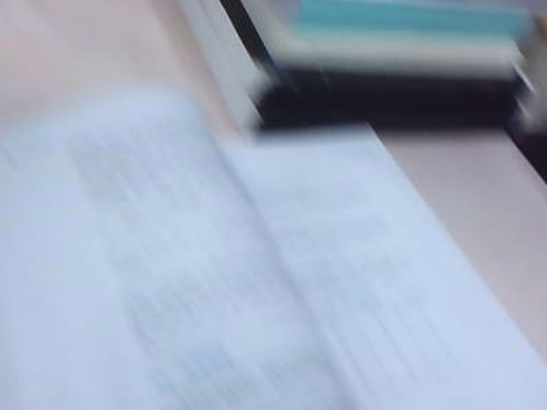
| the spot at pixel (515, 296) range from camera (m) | 0.472 |
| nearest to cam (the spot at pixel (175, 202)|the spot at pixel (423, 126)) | spot at pixel (175, 202) |
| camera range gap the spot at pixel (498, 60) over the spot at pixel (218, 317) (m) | 0.289 |
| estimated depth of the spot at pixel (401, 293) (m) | 0.411 |
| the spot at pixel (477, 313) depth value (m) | 0.430 |
